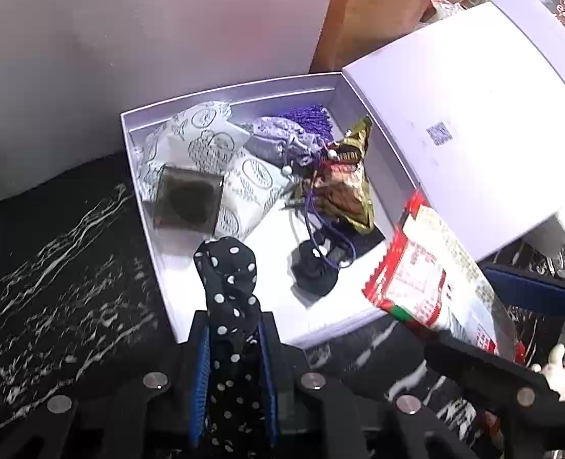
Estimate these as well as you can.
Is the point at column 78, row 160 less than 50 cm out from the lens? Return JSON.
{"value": true}
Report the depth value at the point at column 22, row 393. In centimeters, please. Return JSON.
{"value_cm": 18.0}
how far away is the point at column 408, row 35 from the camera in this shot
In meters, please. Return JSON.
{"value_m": 0.271}
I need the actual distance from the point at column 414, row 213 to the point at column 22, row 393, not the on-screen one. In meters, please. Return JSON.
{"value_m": 0.321}
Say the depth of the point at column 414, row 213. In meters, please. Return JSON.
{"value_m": 0.124}
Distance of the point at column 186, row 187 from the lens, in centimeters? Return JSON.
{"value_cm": 21.0}
